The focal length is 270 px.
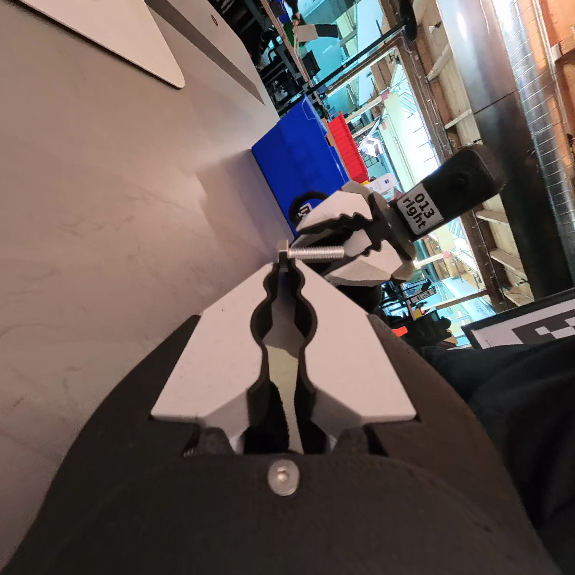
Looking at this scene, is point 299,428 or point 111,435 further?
point 299,428

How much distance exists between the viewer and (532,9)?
2.643 m

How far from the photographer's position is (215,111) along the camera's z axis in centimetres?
34.2

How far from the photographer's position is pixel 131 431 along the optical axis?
60mm

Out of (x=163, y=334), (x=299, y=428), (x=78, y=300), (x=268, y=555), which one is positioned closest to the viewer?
(x=268, y=555)

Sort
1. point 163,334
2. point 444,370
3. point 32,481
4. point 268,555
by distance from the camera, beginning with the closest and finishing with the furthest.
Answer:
point 268,555 → point 32,481 → point 163,334 → point 444,370

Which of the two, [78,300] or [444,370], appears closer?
[78,300]

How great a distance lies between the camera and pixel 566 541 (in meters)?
0.218

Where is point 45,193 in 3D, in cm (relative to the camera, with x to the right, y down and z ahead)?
(-11.0, -4.2, 12.1)

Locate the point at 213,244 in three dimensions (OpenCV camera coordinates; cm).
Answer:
(-6.2, -3.6, 22.2)

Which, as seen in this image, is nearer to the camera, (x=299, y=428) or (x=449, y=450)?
(x=449, y=450)

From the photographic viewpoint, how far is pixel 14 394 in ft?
0.287

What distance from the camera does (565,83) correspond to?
3056 millimetres

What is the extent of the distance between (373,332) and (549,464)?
0.314 metres

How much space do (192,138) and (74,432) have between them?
260 millimetres

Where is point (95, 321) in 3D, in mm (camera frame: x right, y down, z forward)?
(-86, 15, 119)

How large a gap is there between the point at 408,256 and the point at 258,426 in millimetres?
182

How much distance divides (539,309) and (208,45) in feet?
2.850

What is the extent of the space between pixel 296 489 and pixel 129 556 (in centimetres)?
2.7

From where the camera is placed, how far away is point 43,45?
6.01 inches

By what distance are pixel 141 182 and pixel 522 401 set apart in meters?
0.429

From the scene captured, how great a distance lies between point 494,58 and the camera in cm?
323.1

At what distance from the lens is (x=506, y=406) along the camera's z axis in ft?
0.999
